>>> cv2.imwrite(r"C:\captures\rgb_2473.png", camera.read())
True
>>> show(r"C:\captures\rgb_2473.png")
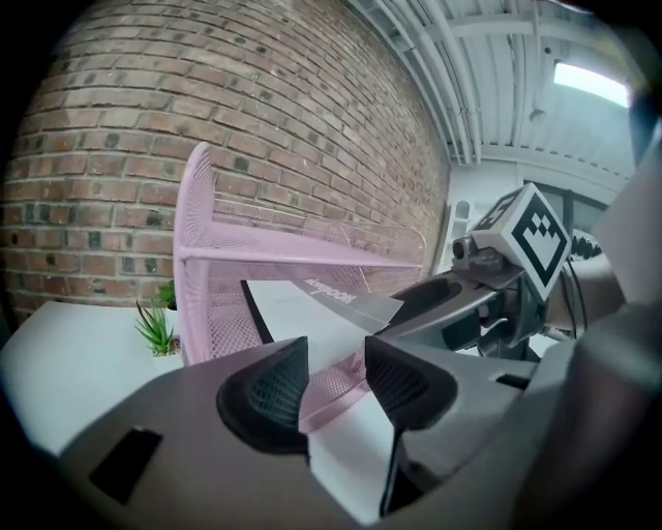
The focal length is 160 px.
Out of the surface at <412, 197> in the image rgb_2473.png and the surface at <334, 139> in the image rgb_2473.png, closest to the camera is the surface at <334, 139> in the image rgb_2473.png.
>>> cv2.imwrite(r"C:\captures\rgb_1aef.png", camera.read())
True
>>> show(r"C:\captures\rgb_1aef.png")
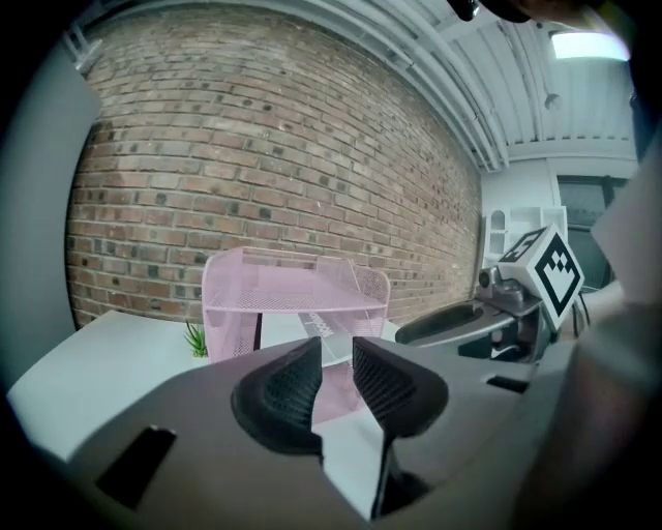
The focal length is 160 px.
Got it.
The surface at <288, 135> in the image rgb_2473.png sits 39.0 centimetres from the camera.
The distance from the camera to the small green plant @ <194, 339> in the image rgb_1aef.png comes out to 24.4 centimetres.
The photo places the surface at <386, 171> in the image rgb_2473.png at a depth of 76.4 centimetres.
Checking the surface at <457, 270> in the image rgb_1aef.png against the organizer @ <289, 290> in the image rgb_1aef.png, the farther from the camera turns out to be the surface at <457, 270> in the image rgb_1aef.png.
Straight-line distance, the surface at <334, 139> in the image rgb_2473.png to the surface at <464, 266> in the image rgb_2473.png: 60.9 centimetres.
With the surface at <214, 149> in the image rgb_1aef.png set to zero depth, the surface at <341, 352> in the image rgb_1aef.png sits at -16.0 centimetres.
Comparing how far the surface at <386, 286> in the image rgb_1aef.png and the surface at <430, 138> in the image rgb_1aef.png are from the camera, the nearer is the surface at <386, 286> in the image rgb_1aef.png.
